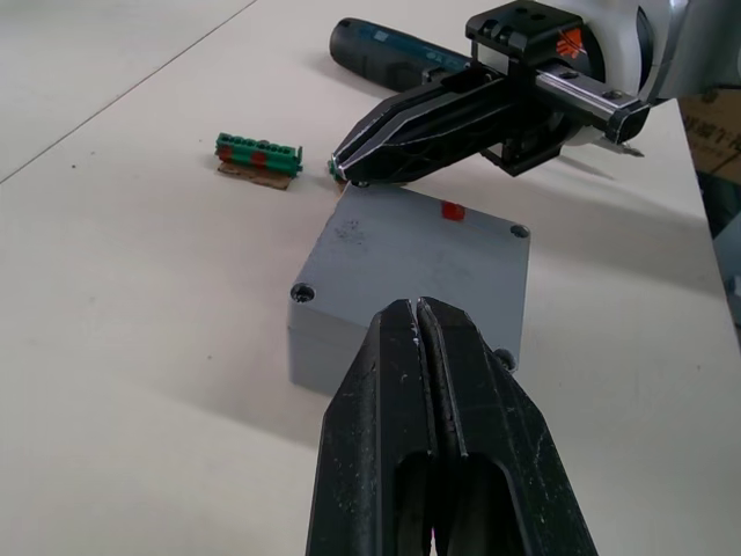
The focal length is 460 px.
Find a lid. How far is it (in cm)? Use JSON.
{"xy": [431, 241], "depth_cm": 17.5}
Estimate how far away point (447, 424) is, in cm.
6.2
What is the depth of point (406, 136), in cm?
17.5
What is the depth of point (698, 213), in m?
0.313
